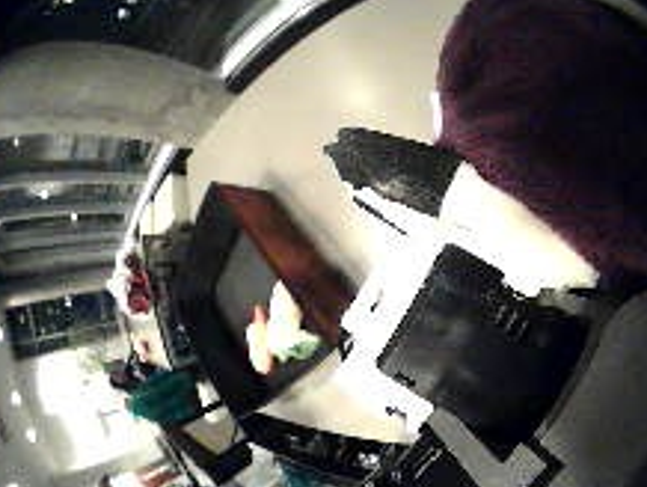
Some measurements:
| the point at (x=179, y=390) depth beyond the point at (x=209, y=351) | 3.5 feet |
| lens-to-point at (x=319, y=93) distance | 1.4 feet |
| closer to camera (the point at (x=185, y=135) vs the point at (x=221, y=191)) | The point at (x=221, y=191) |
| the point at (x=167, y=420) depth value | 4.5 feet |
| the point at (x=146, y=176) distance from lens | 8.3 feet |
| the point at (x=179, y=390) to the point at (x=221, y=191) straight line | 7.3 feet |
